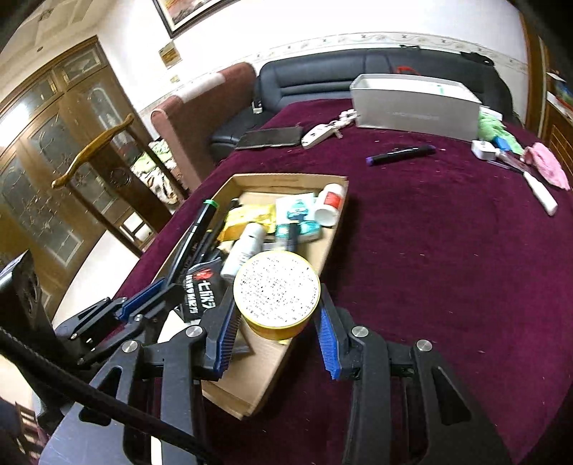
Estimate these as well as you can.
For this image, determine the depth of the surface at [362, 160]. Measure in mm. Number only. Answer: 354
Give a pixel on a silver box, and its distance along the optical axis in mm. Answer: [415, 107], 317 mm
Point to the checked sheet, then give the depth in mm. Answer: not found
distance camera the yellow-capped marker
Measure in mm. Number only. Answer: yellow-capped marker not found
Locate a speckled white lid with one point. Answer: [276, 286]
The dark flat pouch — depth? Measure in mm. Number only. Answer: 485
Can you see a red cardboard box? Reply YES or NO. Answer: NO
